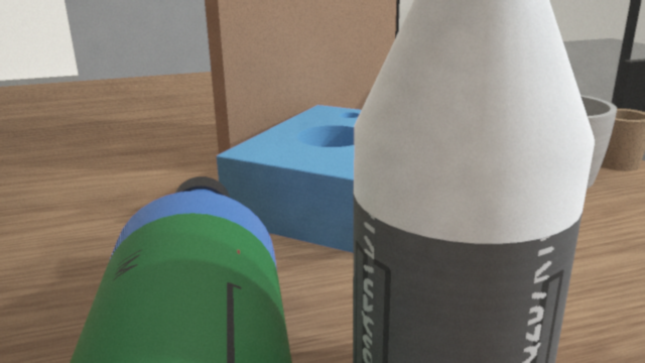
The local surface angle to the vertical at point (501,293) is 0 degrees.
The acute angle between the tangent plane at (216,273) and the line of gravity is 69 degrees.
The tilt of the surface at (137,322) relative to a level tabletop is 12 degrees.
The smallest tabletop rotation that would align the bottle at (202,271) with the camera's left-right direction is 81 degrees.
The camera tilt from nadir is 68 degrees.
